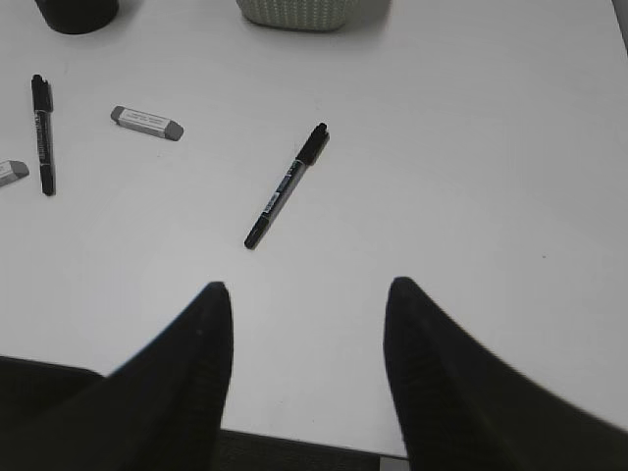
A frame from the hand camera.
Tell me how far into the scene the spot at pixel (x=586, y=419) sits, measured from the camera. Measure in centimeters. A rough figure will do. ~7 cm
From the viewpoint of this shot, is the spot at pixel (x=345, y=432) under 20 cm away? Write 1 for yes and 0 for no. 0
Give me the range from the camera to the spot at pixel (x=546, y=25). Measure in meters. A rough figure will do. ~0.53 m
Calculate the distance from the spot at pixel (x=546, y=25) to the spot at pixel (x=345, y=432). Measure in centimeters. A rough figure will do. ~47 cm
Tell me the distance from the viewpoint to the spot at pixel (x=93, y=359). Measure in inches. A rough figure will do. ~13 in
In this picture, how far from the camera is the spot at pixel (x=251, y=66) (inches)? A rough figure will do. ~19 in
